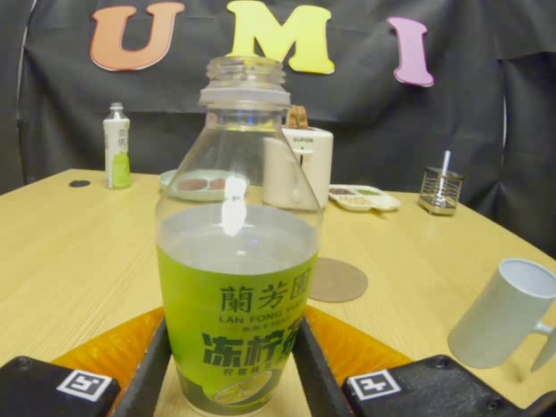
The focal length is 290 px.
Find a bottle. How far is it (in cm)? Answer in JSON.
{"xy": [238, 228], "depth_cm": 8.8}
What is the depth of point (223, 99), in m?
0.093
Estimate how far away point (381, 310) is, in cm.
22.6
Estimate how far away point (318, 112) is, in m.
0.771
